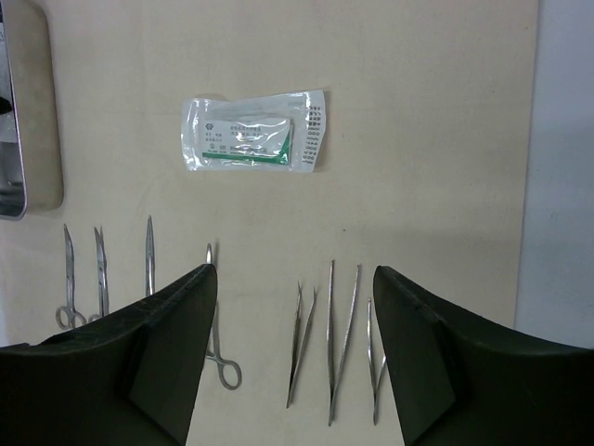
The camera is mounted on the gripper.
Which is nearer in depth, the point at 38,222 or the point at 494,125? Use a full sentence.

Between the point at 38,222 and the point at 494,125, the one that comes first in depth is the point at 494,125.

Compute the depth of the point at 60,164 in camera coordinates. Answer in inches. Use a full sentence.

The z-distance from the camera to the point at 60,164 is 15.9 in.

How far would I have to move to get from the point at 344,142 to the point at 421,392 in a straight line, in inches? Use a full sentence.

Taking depth into account, the point at 344,142 and the point at 421,392 are 7.7 in apart.

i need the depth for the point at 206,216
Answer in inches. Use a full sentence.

Measured from the camera, the point at 206,216 is 12.8 in away.

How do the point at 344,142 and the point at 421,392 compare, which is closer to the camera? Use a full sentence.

Of the point at 344,142 and the point at 421,392, the one in front from the camera's view is the point at 421,392.

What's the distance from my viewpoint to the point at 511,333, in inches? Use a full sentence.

The point at 511,333 sits 3.1 in from the camera.

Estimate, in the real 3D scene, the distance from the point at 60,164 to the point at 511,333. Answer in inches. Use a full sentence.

Going straight from the point at 60,164 to the point at 511,333 covers 18.0 in.

